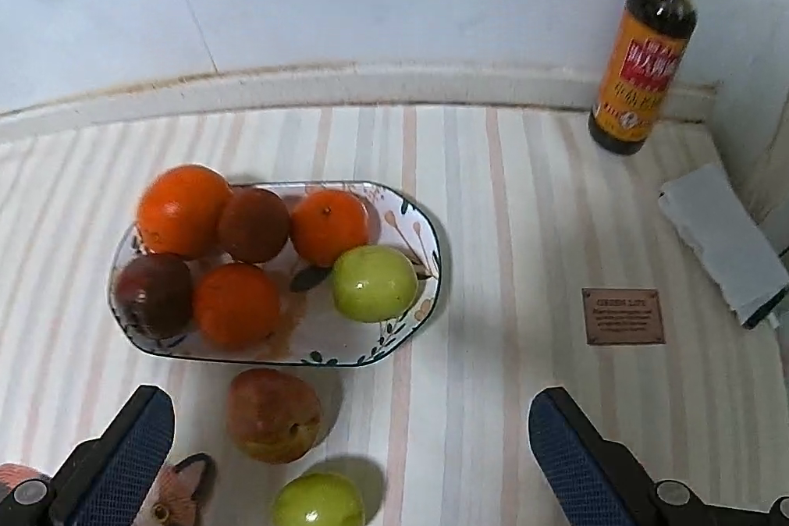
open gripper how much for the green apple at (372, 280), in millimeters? 57 millimeters
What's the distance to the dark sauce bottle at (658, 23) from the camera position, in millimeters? 285 millimeters
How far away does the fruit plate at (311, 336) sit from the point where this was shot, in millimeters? 359 millimeters
